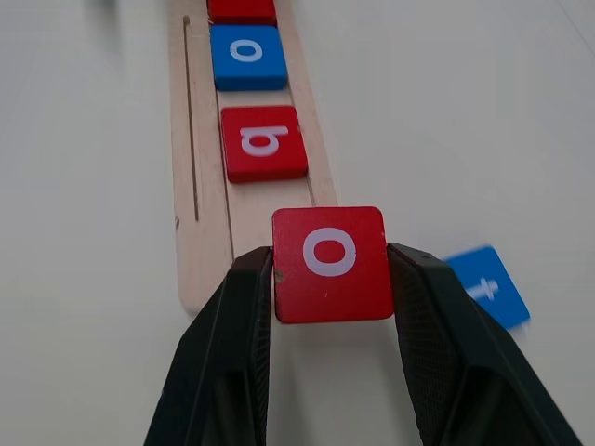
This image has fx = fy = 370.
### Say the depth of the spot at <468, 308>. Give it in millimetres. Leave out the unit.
68

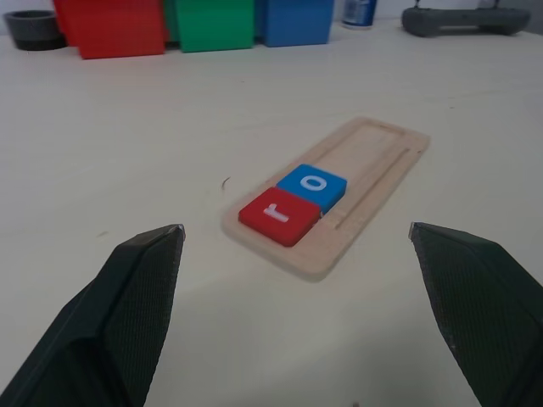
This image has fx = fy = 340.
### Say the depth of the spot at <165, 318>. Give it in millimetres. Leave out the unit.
87

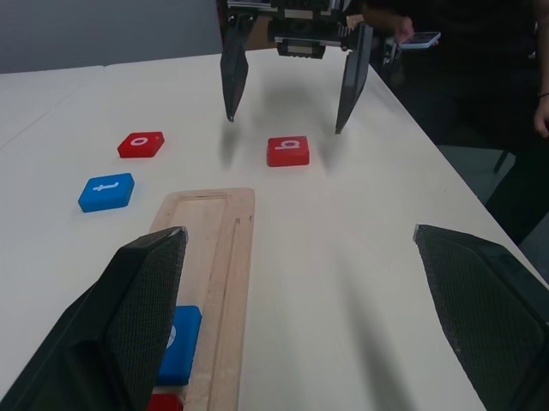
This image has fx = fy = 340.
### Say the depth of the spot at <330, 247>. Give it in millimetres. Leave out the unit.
181

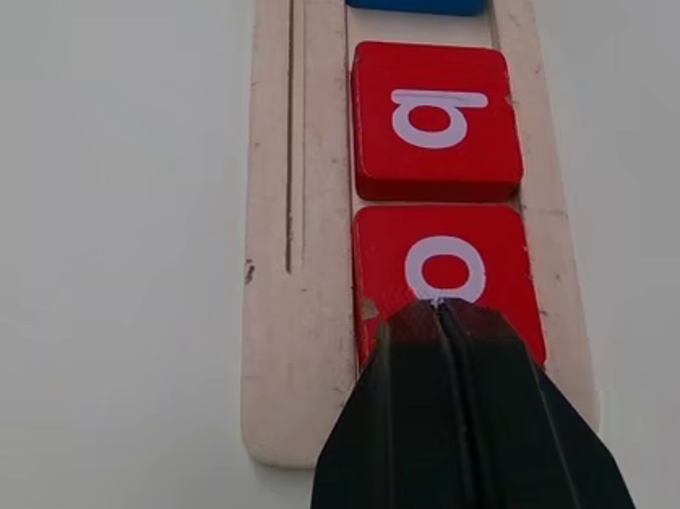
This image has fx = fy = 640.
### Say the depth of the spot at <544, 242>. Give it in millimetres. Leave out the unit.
115

